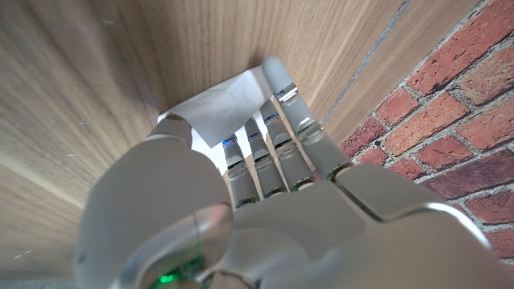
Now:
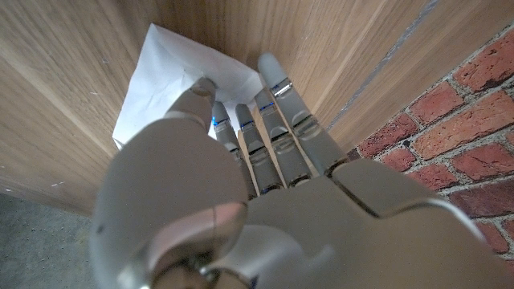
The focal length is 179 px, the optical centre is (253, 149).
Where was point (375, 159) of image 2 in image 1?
[353, 160]
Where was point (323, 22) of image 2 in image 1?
[299, 57]
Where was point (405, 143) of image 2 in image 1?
[376, 143]
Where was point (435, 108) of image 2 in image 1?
[397, 111]
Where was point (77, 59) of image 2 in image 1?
[50, 125]
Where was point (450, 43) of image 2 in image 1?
[402, 58]
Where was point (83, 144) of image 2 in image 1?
[57, 206]
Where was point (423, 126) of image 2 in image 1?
[389, 127]
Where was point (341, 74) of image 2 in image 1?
[317, 95]
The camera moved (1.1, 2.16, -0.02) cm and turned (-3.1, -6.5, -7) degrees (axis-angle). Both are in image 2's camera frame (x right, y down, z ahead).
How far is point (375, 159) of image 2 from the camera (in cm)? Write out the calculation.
Same point in image 1: (353, 160)
Lens distortion: small
Without the rotation = (353, 160) rotated by (3.1, 6.5, 7) degrees = (379, 165)
Disparity in y = 165 − 159 = 6 px, too small to triangulate
Estimated depth ≈ 59.7 cm
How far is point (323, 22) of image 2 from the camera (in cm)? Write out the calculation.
Same point in image 1: (299, 57)
Lens distortion: small, but non-square pixels can throw off triangulation
Estimated depth ≈ 16.1 cm
